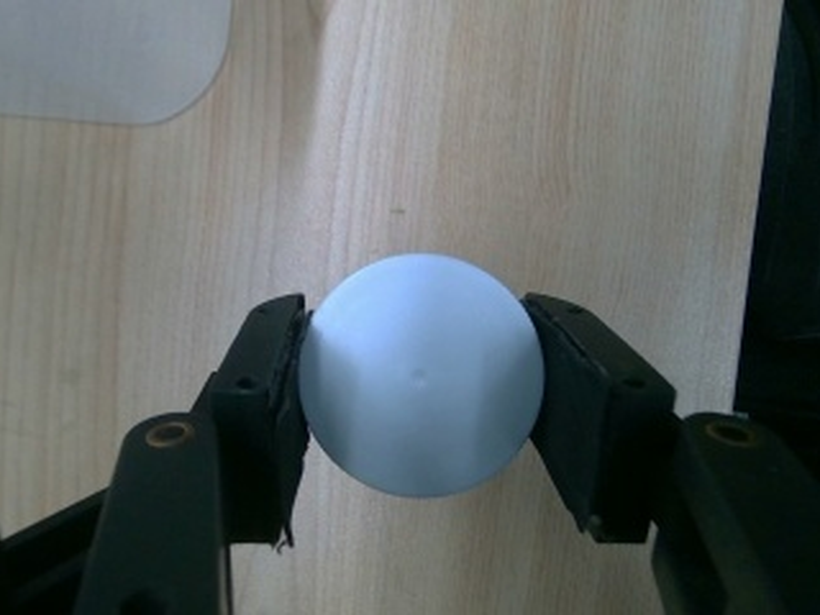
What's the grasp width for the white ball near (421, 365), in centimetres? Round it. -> 4 cm
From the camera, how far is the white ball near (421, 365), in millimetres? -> 88 mm
